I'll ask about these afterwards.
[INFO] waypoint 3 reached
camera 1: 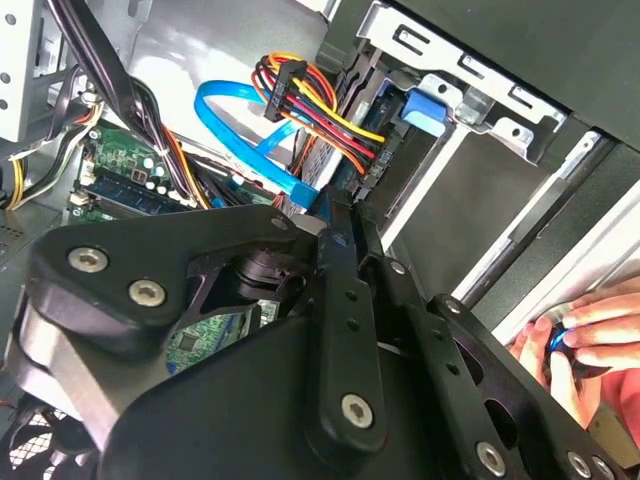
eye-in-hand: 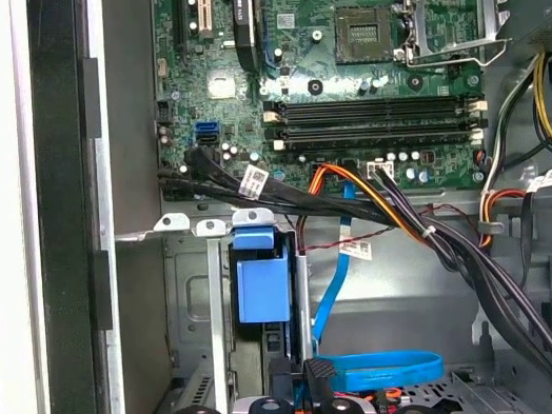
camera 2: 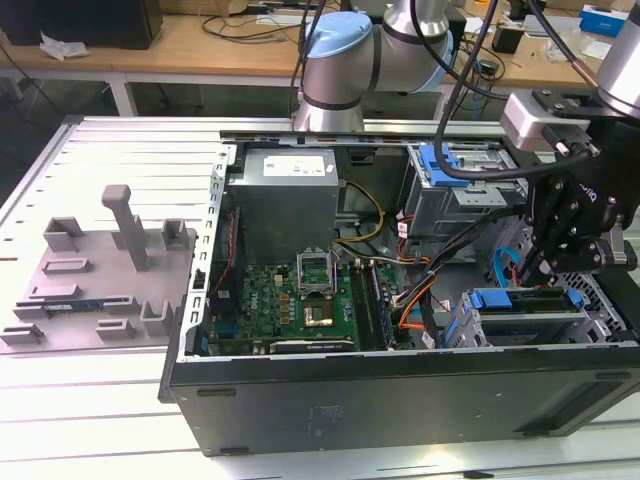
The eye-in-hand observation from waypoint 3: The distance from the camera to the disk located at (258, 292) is 0.174 m.
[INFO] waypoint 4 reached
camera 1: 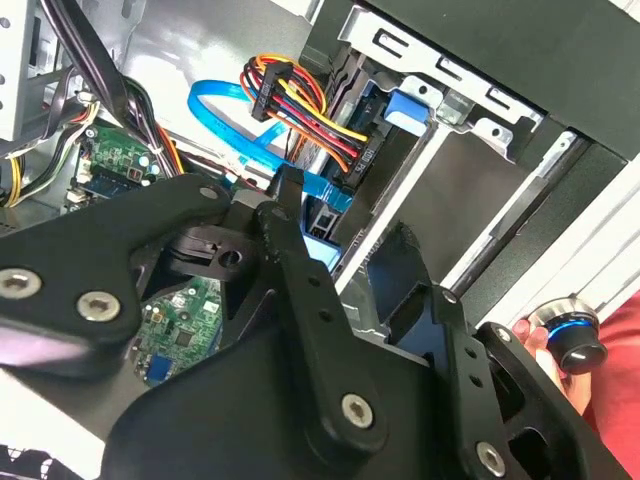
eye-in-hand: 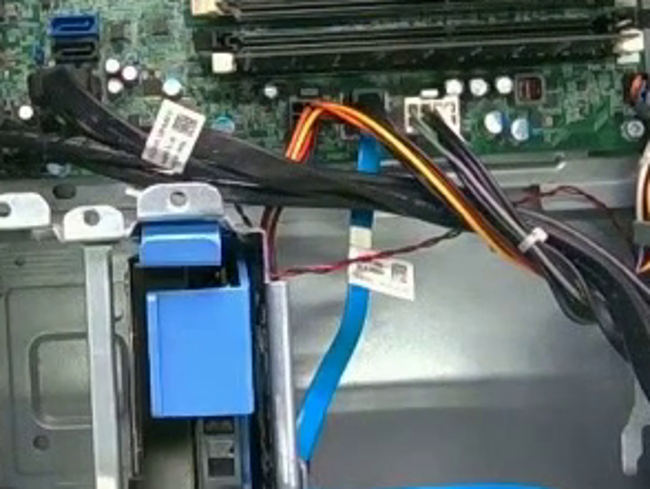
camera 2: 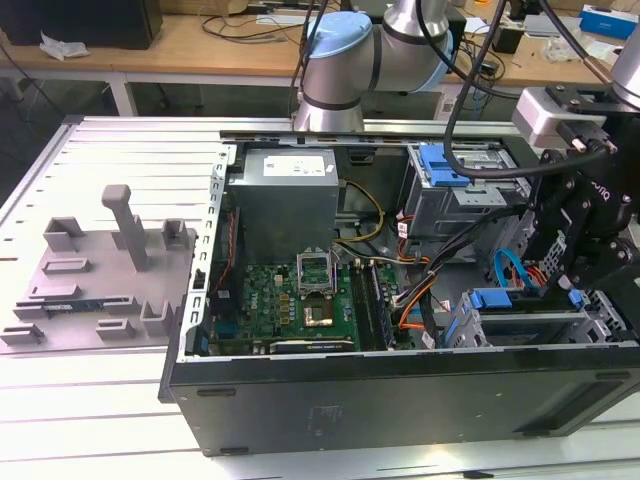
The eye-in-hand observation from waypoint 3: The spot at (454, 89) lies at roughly 0.318 m from the camera.
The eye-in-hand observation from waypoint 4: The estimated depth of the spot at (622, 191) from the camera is 0.344 m.
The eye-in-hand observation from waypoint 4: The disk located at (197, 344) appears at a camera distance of 0.179 m.
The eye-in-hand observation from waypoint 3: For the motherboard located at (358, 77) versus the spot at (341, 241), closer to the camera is the spot at (341, 241).
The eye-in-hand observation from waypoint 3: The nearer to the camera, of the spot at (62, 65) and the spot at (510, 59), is the spot at (62, 65).
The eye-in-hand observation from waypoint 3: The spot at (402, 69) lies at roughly 0.318 m from the camera.
